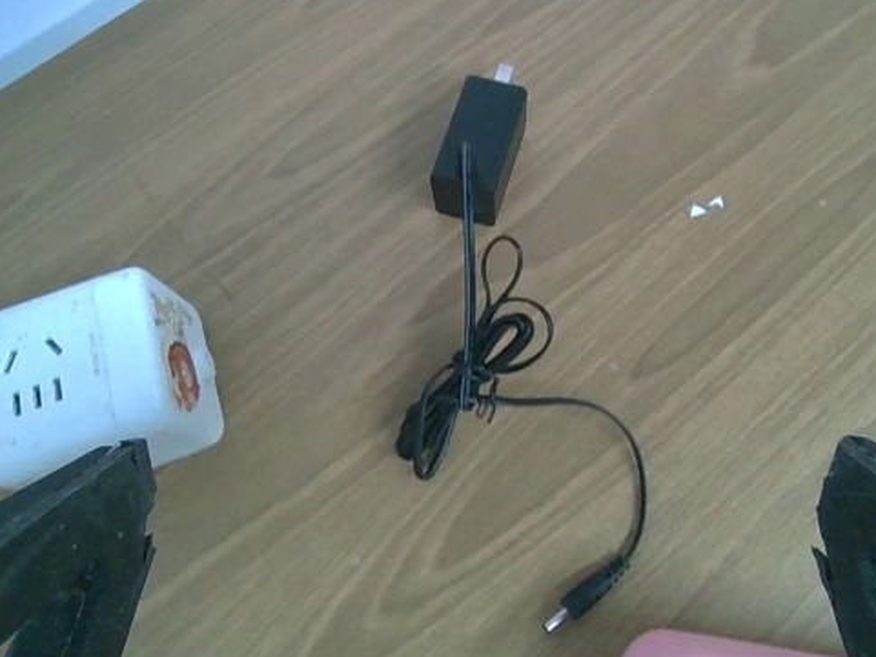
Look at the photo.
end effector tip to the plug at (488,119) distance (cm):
20
